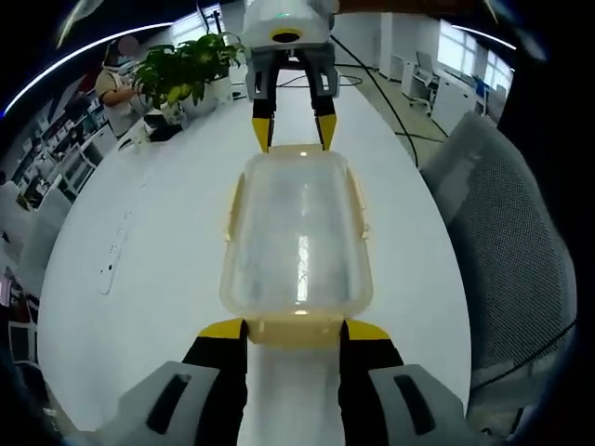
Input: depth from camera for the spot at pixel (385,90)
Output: 267.8 centimeters.
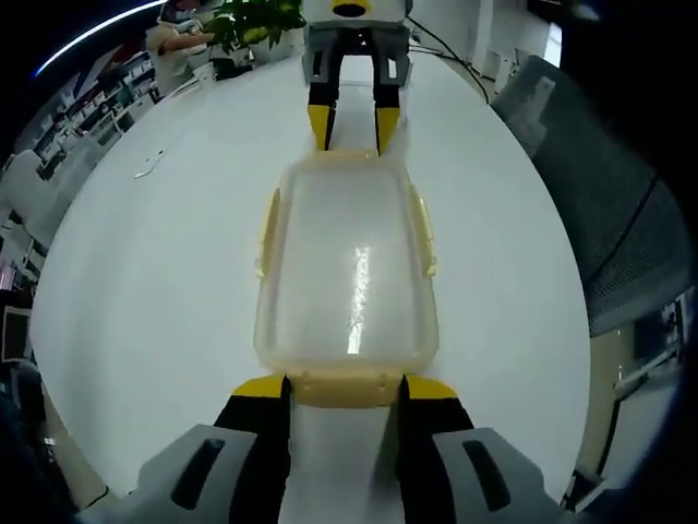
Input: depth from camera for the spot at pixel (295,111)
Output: 26.3 centimeters.
